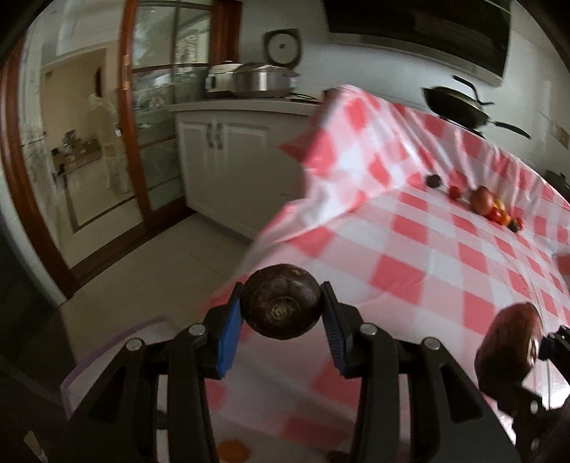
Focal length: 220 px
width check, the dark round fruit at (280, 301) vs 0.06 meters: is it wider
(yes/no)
no
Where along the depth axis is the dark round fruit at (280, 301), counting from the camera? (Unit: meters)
roughly 0.100 meters
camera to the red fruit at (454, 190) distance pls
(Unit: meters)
roughly 0.395 meters
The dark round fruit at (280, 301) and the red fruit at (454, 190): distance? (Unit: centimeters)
roughly 51.5 centimeters
